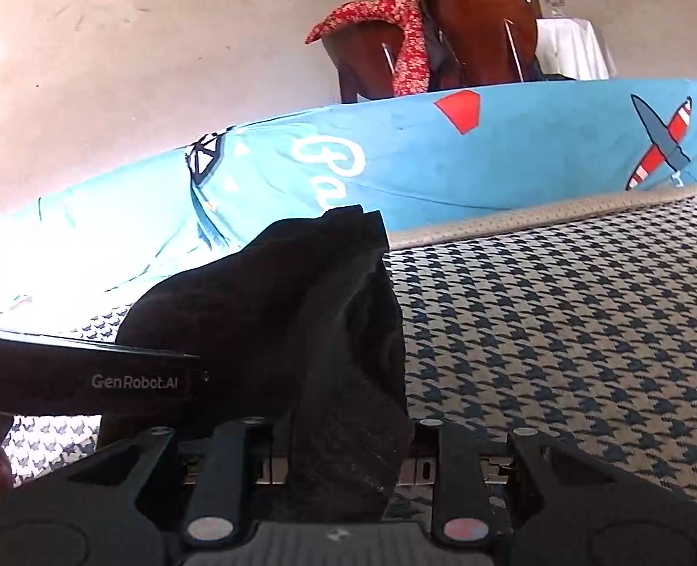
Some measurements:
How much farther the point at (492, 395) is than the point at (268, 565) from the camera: 21.6 centimetres.
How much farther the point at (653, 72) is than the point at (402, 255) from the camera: 203.7 centimetres.
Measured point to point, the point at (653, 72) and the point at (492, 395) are 366.2 centimetres apart.
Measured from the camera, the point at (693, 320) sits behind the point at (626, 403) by 4.1 centimetres.
